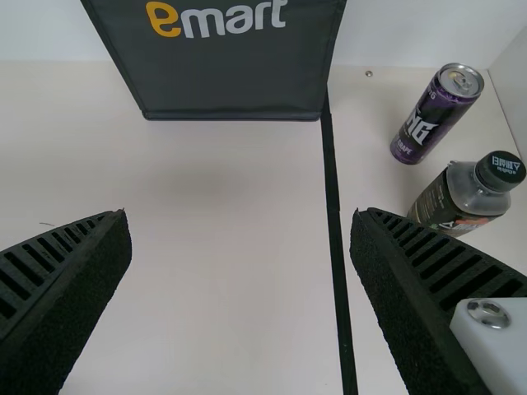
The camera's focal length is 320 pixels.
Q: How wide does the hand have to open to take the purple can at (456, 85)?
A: 5.3 cm
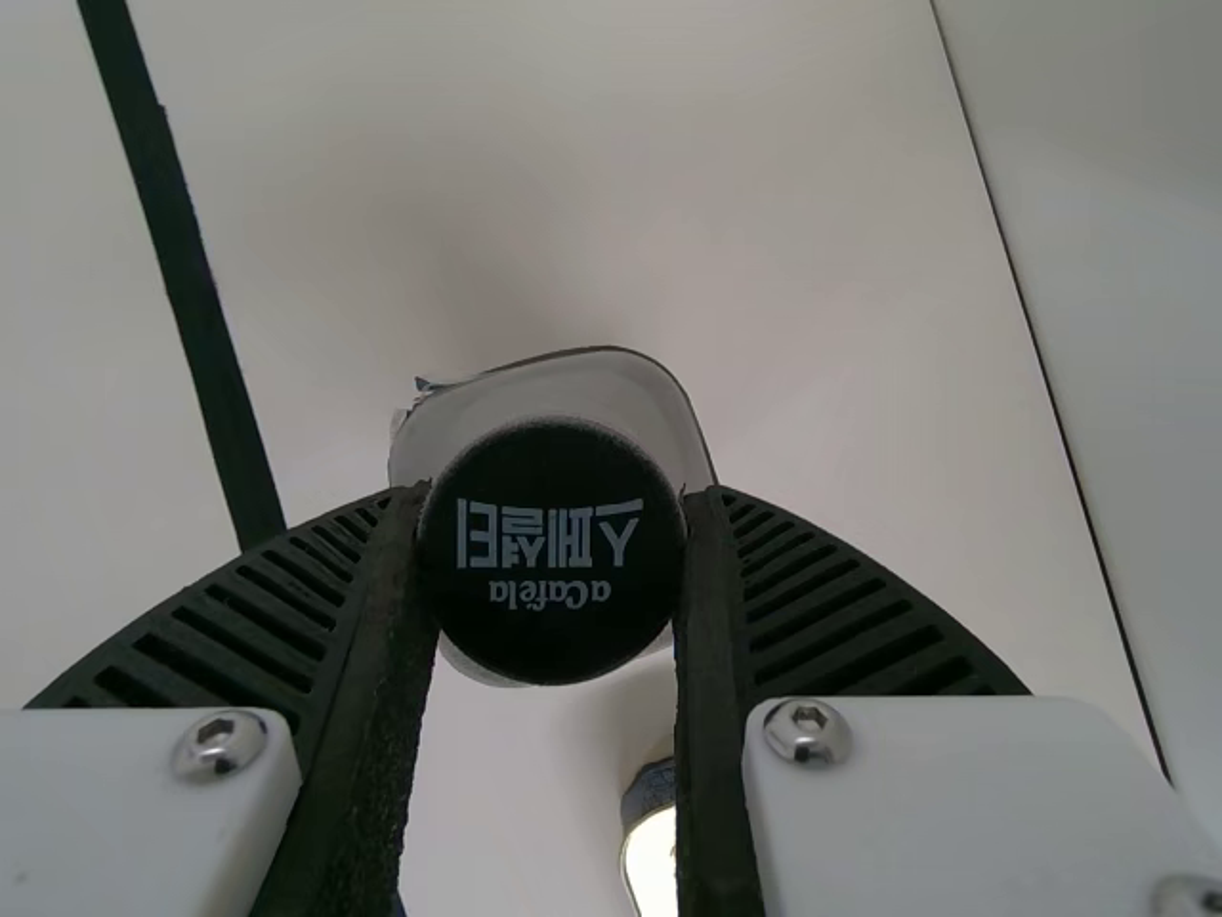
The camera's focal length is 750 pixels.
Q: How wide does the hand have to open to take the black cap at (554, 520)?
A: 3.7 cm
